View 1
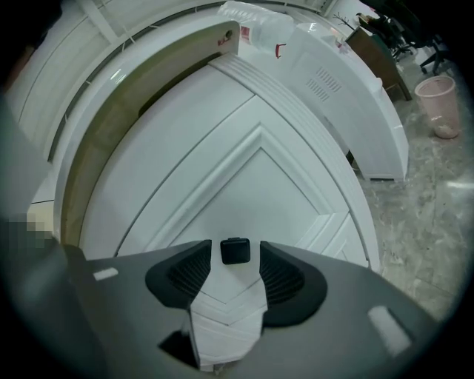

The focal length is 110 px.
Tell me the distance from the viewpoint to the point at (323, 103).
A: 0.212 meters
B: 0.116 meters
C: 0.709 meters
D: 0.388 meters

D

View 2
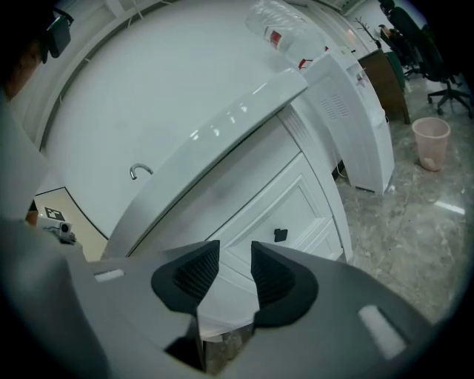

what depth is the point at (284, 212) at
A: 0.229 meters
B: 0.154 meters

A

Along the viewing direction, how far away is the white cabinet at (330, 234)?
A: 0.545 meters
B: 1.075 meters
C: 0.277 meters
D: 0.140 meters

C

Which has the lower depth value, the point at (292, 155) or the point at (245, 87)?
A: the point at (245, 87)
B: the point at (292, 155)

B

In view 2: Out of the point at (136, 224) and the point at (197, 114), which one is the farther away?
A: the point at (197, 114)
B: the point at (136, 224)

A

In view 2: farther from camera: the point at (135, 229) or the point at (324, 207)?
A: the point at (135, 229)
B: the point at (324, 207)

B

